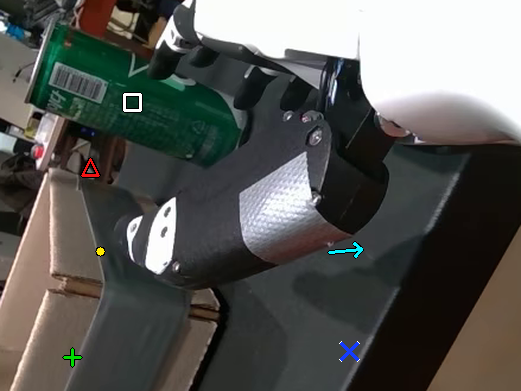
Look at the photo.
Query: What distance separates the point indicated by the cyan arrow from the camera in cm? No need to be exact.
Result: Roughly 18 centimeters from the viewpoint.
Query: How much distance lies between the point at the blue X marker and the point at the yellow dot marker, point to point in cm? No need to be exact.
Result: About 15 centimeters apart.
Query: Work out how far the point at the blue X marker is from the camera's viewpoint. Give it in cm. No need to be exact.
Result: Roughly 17 centimeters.
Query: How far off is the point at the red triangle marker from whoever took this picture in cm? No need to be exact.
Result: Looks like 252 centimeters.
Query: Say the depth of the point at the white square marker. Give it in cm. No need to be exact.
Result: 26 centimeters or so.
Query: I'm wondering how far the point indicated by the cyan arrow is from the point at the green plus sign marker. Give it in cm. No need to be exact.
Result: ~15 centimeters
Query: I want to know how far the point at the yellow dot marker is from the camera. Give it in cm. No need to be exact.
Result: Looks like 25 centimeters.
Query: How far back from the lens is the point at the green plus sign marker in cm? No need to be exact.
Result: That's 22 centimeters.
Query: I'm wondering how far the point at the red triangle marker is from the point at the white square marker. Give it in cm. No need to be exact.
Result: I'd say 241 centimeters.
